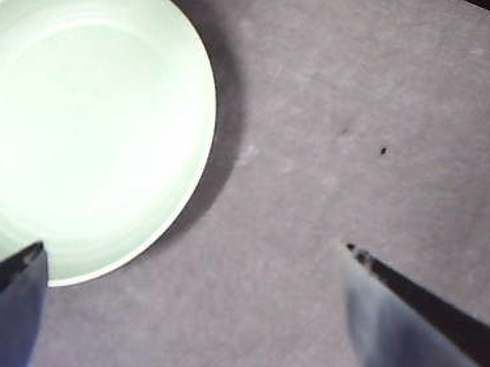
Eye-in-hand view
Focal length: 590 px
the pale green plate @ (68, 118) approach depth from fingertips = 252 mm
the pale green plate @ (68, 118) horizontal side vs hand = left
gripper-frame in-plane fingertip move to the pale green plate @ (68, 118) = left: 87 mm, down: 52 mm
